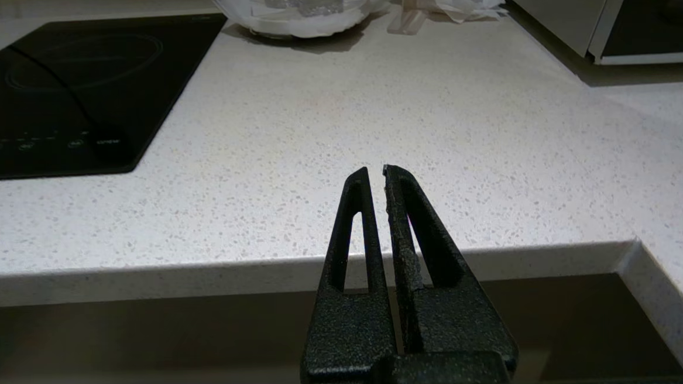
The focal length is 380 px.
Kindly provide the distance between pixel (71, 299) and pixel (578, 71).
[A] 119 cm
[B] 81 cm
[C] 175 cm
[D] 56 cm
D
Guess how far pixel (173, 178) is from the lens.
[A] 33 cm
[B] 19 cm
A
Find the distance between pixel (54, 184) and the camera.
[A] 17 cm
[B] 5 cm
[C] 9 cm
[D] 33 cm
D
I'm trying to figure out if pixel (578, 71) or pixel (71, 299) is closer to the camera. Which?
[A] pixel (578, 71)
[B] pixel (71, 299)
B
